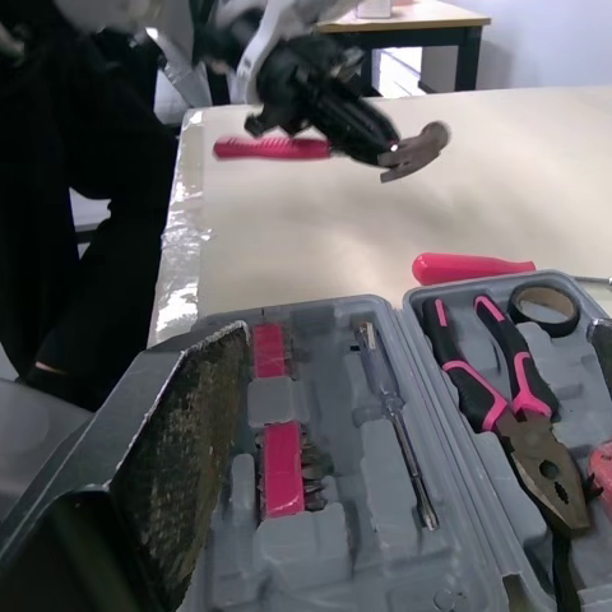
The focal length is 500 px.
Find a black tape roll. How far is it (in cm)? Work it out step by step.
Position in the image: (542, 293)
Edges: (512, 295), (577, 321)
Span in pixels = √((577 − 512)² + (321 − 295)²) = 70 px
Actual span ≈ 4.2 cm
Depth = focal length × actual span ÷ span in pixels = 500 × 4.2 ÷ 70 = 30.0 cm
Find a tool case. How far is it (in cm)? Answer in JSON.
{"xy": [361, 553], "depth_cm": 20.1}
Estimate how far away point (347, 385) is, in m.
0.28
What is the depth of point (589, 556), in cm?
19.8
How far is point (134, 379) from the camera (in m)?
0.07
